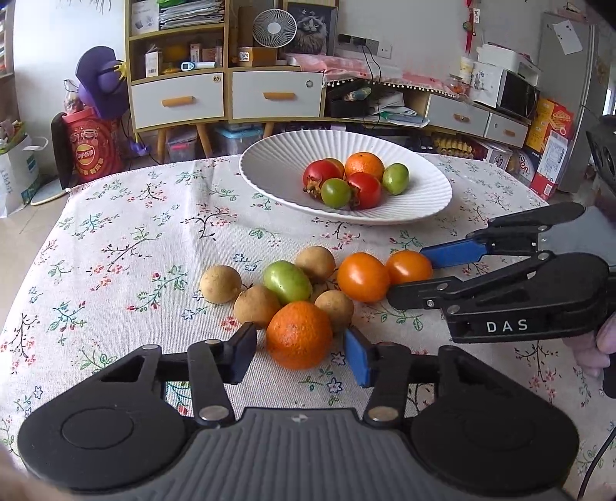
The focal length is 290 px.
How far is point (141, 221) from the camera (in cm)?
24.7
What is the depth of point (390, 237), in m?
0.244
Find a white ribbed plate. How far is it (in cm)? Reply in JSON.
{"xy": [269, 162], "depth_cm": 27.9}
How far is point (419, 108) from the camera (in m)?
1.146
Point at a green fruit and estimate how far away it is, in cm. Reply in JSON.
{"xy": [287, 281], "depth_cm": 17.3}
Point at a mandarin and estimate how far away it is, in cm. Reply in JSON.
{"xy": [299, 334], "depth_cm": 13.6}
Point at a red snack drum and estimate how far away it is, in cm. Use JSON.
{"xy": [90, 148], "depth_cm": 87.9}
